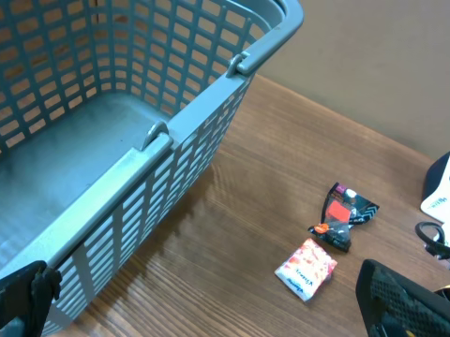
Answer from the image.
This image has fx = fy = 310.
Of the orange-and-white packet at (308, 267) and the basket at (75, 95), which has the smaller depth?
the orange-and-white packet
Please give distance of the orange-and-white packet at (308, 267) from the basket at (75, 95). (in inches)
roughly 17.1 inches
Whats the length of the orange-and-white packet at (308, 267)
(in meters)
roughly 0.072 meters
